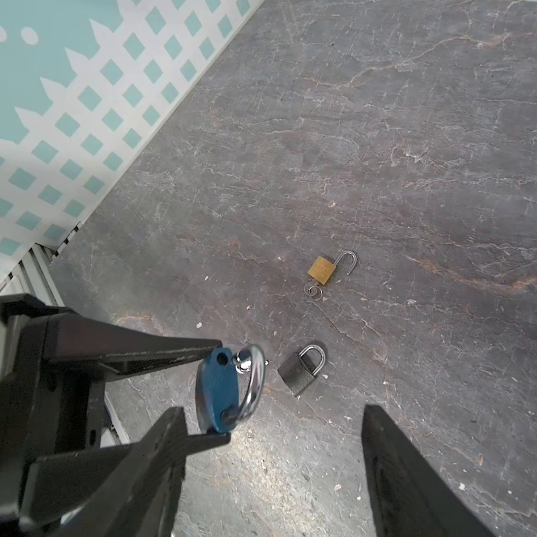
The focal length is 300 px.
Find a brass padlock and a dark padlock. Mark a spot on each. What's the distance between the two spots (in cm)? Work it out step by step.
Brass padlock: at (321, 269), depth ≈ 34.2 cm
Dark padlock: at (297, 373), depth ≈ 31.0 cm
Gap across the image ≈ 10.4 cm
Depth gap = 34.2 - 31.0 = 3.2 cm
Straight-line distance = √(gap across the image² + depth gap²) = √(10.4² + 3.2²) = 10.9 cm
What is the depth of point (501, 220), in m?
0.298
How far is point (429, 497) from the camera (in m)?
0.061
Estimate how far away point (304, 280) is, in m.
0.356
